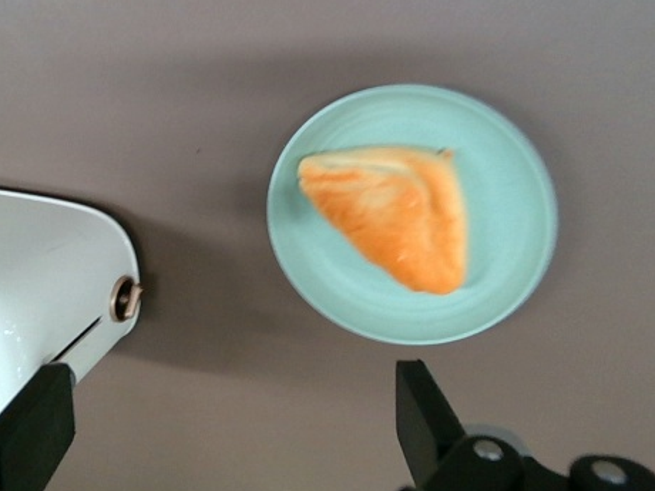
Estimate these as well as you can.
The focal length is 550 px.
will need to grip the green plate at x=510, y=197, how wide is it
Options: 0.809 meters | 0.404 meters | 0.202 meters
0.202 meters

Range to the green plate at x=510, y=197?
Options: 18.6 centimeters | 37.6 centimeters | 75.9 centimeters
37.6 centimeters

